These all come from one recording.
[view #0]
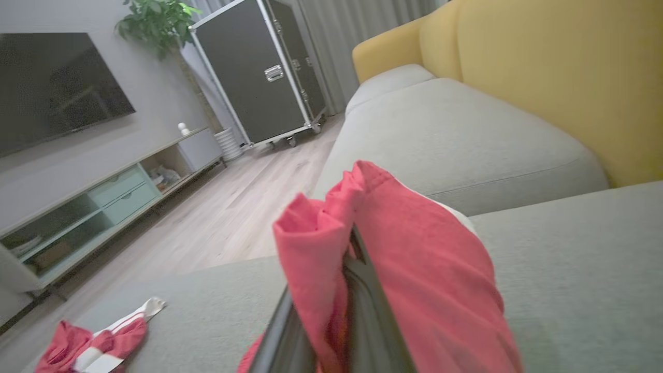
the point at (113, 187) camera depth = 1.81 m
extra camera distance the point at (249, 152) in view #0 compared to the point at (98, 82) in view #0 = 1.18 m
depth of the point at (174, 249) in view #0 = 1.52 m
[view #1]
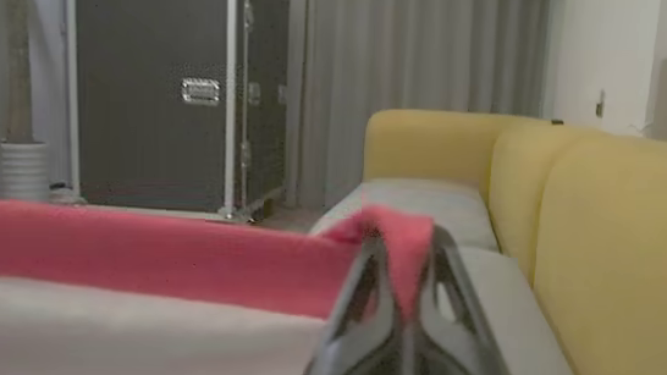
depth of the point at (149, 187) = 2.73 m
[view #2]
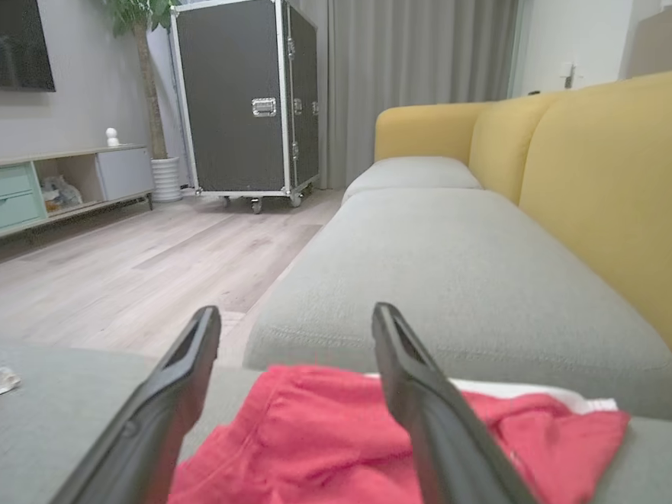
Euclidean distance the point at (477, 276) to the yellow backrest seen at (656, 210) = 0.29 m
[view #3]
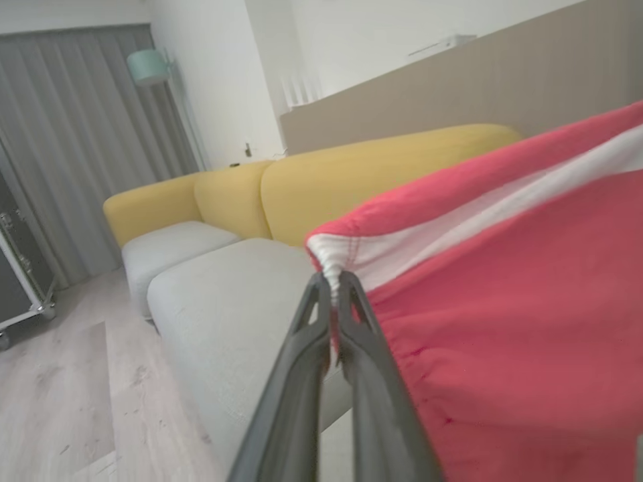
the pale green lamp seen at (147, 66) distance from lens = 2.62 m
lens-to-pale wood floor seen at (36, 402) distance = 1.28 m
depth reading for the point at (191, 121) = 3.07 m
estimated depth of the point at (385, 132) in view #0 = 0.74 m
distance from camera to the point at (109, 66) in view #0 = 2.25 m
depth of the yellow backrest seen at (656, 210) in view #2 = 0.62 m
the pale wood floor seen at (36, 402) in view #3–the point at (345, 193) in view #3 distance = 1.49 m
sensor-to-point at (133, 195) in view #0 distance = 1.93 m
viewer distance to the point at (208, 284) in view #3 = 1.08 m
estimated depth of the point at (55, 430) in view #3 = 1.10 m
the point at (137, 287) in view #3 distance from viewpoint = 1.51 m
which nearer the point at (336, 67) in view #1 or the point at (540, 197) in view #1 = The point at (540, 197) in view #1
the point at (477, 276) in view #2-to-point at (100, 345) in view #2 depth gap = 0.44 m
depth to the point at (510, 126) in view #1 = 2.56 m
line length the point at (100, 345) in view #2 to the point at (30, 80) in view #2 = 2.02 m
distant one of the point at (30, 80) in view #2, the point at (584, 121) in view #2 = The point at (30, 80) in view #2
